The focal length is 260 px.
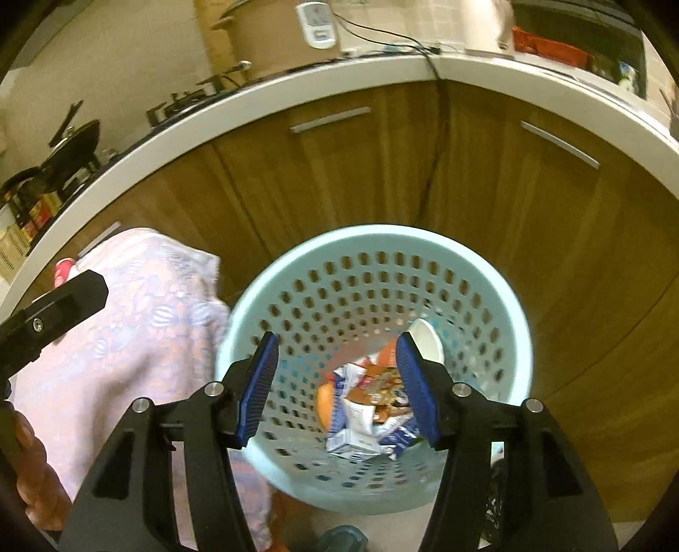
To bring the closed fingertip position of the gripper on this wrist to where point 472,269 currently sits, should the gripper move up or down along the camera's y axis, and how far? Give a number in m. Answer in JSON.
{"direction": "up", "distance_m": 0.043}

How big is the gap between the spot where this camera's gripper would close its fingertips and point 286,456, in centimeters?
12.6

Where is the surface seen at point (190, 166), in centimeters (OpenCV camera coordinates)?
(-24.8, -18.4, 35.5)

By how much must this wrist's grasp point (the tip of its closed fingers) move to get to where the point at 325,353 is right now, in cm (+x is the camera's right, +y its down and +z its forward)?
(-2.2, 7.7, 24.7)

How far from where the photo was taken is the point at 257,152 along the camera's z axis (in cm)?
38.8

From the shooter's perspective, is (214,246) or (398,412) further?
(214,246)

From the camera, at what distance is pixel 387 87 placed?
1.207 ft

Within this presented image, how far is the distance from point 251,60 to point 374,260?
20.47 inches

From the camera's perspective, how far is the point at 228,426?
0.061m

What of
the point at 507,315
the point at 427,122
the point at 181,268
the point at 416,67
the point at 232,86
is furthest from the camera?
the point at 232,86

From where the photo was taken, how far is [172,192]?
37.1cm

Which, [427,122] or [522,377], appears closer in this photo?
[522,377]

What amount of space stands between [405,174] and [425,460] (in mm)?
511

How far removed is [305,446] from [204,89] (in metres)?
0.768

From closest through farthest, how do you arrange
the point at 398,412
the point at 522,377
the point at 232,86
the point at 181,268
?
the point at 522,377 → the point at 181,268 → the point at 398,412 → the point at 232,86

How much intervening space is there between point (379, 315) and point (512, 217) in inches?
12.44

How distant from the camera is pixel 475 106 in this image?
0.348 meters

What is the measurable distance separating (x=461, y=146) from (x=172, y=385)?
1.920ft

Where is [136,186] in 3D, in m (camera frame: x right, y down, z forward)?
(-0.350, -0.155, 0.327)

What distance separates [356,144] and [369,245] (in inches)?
10.19

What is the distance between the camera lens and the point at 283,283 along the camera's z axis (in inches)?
10.97

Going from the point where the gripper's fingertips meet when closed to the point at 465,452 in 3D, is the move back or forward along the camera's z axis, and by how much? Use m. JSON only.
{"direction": "back", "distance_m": 0.080}

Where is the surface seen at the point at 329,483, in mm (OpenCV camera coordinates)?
(-7, 154, 150)

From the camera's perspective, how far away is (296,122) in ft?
1.226

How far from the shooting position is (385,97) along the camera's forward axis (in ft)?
1.254

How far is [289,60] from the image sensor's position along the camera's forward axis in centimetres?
40.2

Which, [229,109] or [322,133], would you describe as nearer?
[229,109]
